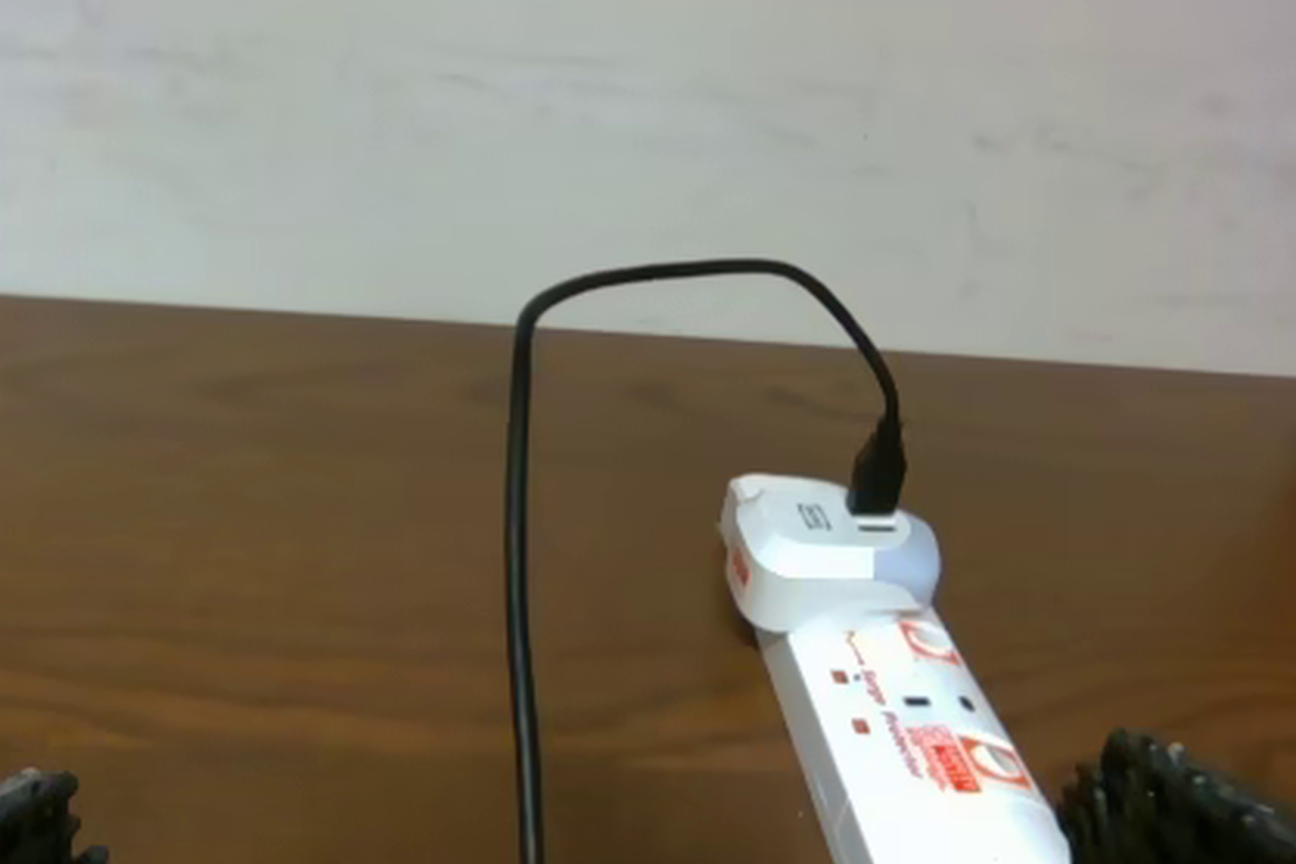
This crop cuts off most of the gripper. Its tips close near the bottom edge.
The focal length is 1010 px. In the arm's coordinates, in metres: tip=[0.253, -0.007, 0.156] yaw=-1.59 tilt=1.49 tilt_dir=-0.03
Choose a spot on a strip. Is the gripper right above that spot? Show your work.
Strip: pixel (909, 750)
Going straight down, the gripper lands: below the image
Gap right in the image: about 0.121 m
Gap up in the image: about 0.158 m
Image right, in the arm's axes = (cos(yaw), sin(yaw)) = (cos(-1.59), sin(-1.59)) = (-0.019, -1.000)
Image up, in the arm's axes = (-sin(yaw), cos(yaw)) = (1.000, -0.019)
Move = gap right * image right + gap up * image up = 0.121 * (-0.019, -1.000) + 0.158 * (1.000, -0.019) = (0.156, -0.124) m
Goal = tip + move = (0.253, -0.007) + (0.156, -0.124) = (0.409, -0.131) m
Distance to move = sqrt(0.156^2 + (-0.124)^2) = 0.199 m
Lined up (within 0.02 m)? 0.199 >= 0.02, so no
